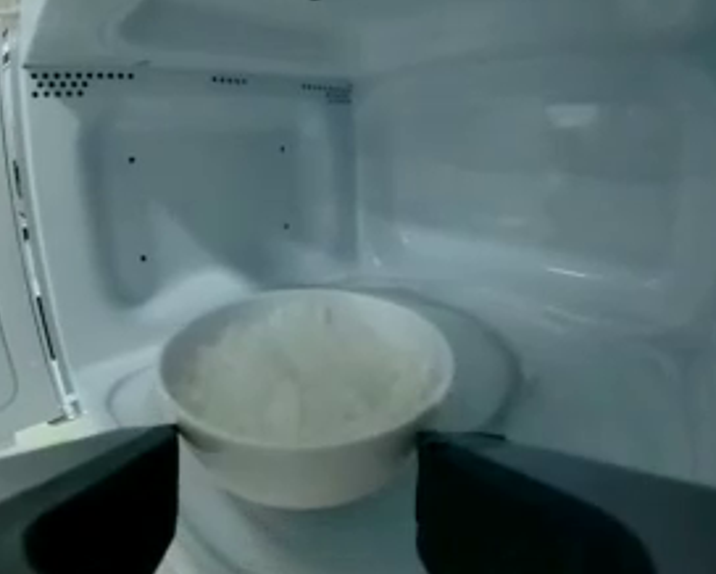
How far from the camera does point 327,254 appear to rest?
13.56 inches

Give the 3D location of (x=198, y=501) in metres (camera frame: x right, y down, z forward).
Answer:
(-0.052, 0.076, 0.124)

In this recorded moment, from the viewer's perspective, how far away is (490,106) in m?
0.27

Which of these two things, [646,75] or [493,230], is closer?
[646,75]

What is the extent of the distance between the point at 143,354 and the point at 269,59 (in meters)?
0.20

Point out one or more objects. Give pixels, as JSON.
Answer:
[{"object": "bowl", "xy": [304, 375]}]

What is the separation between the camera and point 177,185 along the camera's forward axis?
0.23m

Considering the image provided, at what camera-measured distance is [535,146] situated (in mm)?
257

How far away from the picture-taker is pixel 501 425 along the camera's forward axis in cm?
17.2

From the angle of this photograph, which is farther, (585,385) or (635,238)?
(635,238)

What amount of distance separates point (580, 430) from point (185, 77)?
0.28m

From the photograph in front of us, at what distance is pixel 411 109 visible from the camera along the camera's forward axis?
30.3 centimetres

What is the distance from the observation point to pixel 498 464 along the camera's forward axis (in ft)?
0.25

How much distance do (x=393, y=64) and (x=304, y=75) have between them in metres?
0.07

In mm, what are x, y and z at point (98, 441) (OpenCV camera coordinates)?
(-55, 36, 74)

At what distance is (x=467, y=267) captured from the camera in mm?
319

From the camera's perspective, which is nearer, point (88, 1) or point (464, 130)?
point (88, 1)

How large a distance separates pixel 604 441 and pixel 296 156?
0.889ft
